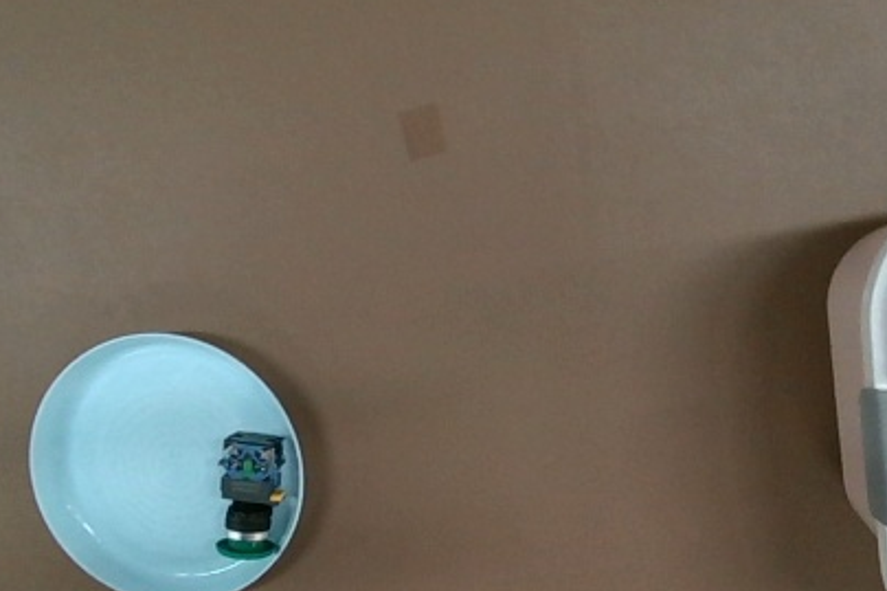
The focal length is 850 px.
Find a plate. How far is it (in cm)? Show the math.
Pixel: (132, 425)
Edges: (31, 469), (301, 469)
Apparent size = 301 - 31 = 270 px
Real size: about 18.1 cm
Distance = focal length * real size / apparent size = 850 * 18.1 / 270 = 57.0 cm
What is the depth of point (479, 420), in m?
0.554
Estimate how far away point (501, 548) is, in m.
0.570
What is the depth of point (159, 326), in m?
0.556
